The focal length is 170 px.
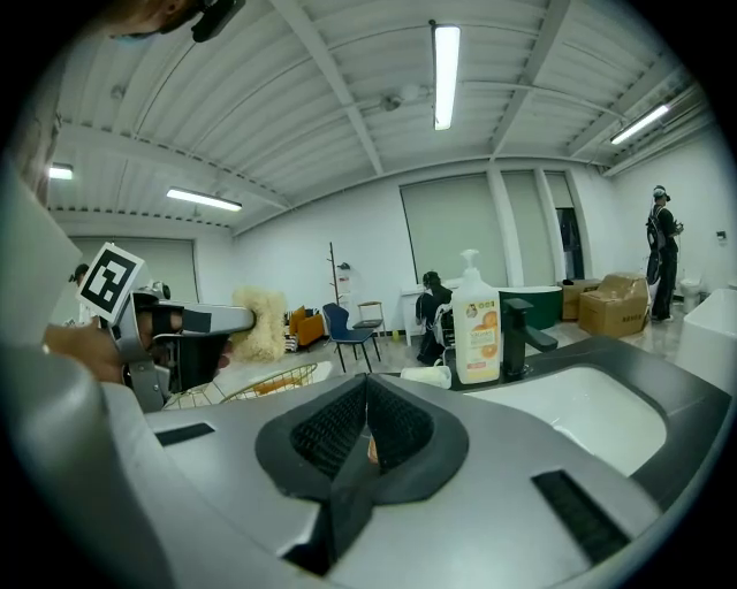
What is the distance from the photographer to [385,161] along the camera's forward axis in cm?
248.9

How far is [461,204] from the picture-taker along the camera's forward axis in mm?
2596

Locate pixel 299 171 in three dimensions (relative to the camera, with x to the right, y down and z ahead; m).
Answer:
(-1.101, -1.932, 2.386)

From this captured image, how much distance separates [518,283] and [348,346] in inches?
118.01

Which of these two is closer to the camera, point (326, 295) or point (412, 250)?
point (412, 250)

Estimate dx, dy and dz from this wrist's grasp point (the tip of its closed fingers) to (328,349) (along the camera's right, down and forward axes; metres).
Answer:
(-0.635, 0.891, 2.612)

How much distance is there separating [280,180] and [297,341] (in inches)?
107.89

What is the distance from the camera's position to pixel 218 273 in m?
3.346

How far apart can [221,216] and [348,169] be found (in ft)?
9.691

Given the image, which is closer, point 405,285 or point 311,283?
point 405,285

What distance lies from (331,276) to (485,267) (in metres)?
2.718

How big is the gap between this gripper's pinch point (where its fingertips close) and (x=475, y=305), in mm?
324

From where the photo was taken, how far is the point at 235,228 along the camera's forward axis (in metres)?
3.606

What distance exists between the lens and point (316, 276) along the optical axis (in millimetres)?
3232

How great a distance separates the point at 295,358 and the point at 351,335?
116.1 cm

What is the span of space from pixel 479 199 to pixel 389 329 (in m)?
2.780

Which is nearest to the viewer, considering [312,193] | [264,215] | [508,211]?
[508,211]

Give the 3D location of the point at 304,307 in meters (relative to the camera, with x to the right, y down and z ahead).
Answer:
(-1.182, 0.306, 3.121)

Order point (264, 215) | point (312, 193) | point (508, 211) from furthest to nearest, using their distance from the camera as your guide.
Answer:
point (264, 215)
point (312, 193)
point (508, 211)

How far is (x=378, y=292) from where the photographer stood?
2.974m

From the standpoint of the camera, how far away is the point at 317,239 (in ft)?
10.413

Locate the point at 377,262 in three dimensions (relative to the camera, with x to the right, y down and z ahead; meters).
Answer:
(0.153, -0.489, 2.949)

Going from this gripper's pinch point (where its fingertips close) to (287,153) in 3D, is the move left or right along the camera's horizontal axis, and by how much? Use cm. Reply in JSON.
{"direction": "left", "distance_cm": 110.2}

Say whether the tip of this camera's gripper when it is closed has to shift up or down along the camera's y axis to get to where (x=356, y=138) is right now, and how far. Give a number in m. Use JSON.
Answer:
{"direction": "up", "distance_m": 2.104}

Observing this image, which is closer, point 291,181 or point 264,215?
point 291,181

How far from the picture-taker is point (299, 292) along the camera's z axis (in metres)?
3.343

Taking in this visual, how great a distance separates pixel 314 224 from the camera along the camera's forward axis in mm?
3168
